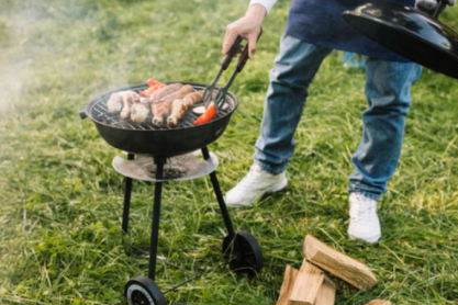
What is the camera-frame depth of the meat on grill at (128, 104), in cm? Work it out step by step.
Opposite edges: (129, 91), (127, 118)
Actual span parallel to the image plane ≈ 12.1 cm
Apparent span = √((129 - 127)² + (118 - 91)²) = 27 px
Focal length ≈ 530 px
Depth = focal length · actual span / apparent span = 530 · 12.1 / 27 = 237.5 cm
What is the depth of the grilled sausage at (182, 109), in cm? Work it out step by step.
Opposite edges: (166, 125), (202, 90)
Actual span parallel to the image plane ≈ 21.2 cm
Apparent span = √((202 - 166)² + (125 - 90)²) = 50 px
Depth = focal length · actual span / apparent span = 530 · 21.2 / 50 = 224.7 cm
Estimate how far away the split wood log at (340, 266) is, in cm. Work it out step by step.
Opposite edges: (303, 244), (375, 284)
Actual span parallel to the image plane ≈ 39.9 cm
Apparent span = √((375 - 303)² + (284 - 244)²) = 82 px
Depth = focal length · actual span / apparent span = 530 · 39.9 / 82 = 257.9 cm
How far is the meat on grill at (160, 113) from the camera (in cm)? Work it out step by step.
Opposite edges: (161, 100), (160, 126)
Actual span parallel to the image plane ≈ 10.7 cm
Apparent span = √((161 - 160)² + (126 - 100)²) = 26 px
Depth = focal length · actual span / apparent span = 530 · 10.7 / 26 = 218.1 cm
